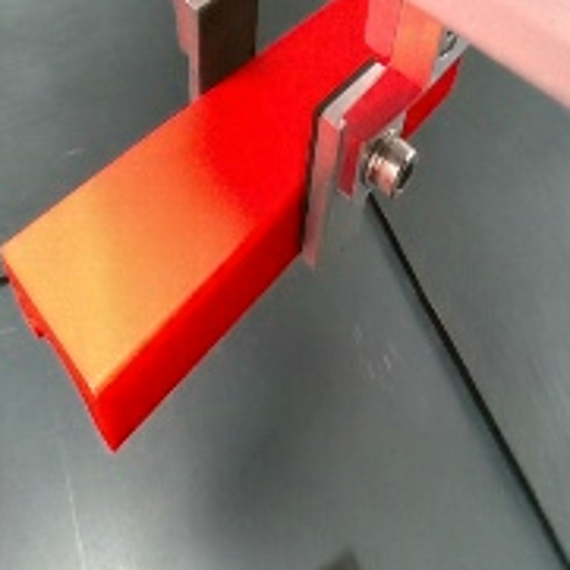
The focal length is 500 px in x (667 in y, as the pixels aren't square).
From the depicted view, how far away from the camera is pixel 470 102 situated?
0.35 m

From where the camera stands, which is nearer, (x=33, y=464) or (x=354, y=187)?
(x=354, y=187)

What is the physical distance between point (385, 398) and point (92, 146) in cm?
23.2

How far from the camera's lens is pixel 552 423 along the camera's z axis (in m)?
0.30

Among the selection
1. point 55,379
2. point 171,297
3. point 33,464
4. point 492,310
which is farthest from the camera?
point 492,310

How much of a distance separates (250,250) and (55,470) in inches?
8.86

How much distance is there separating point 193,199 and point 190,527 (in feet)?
0.66

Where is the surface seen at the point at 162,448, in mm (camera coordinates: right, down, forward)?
(-74, 74, 292)

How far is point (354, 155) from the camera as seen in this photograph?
0.11 meters

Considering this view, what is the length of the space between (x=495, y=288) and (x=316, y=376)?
4.78 inches

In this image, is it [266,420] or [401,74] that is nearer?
[401,74]

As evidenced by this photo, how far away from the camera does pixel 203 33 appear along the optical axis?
12.6 centimetres

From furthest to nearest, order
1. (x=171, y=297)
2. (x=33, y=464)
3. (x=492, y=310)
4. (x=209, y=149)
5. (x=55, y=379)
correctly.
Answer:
(x=492, y=310), (x=55, y=379), (x=33, y=464), (x=209, y=149), (x=171, y=297)

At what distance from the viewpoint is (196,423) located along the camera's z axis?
302 millimetres

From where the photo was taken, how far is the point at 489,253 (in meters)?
0.33

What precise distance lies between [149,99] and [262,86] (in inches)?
8.67

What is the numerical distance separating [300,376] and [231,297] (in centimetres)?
21.1

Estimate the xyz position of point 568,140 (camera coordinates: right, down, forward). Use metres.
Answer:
(0.171, -0.066, 0.314)

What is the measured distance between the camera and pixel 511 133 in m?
0.33

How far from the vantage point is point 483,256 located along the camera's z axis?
1.089ft

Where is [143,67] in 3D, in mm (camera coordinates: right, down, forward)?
(-97, -112, 328)

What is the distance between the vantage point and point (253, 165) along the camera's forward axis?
125 mm

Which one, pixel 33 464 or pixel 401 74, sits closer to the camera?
pixel 401 74
